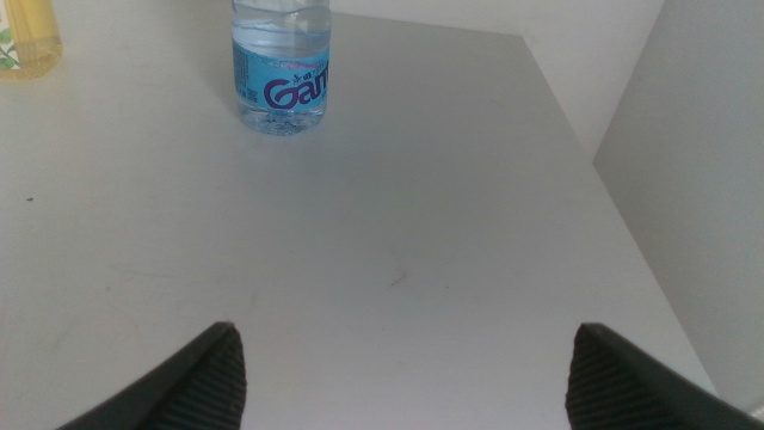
* **the yellow bottle forward offset from the fingertips along the gripper's axis:** 32.1 cm.
* **end effector lateral offset to the yellow bottle:** Left by 27.1 cm.
* **EE-frame vertical error the yellow bottle:** Up by 5.8 cm.
